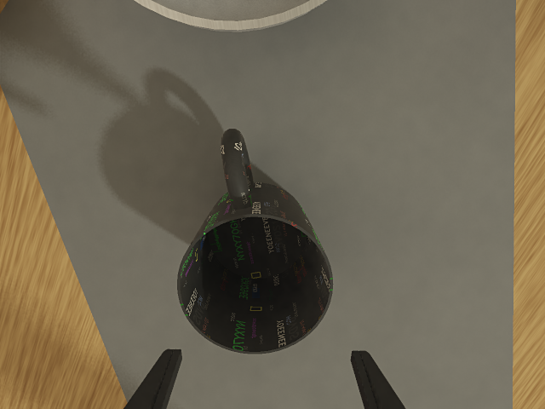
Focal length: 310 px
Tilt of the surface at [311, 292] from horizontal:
90 degrees
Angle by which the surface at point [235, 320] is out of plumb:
0 degrees
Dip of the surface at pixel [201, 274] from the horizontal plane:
89 degrees
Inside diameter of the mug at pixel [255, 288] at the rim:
6.8 centimeters
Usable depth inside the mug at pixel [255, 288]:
7.1 centimeters
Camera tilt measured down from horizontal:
75 degrees
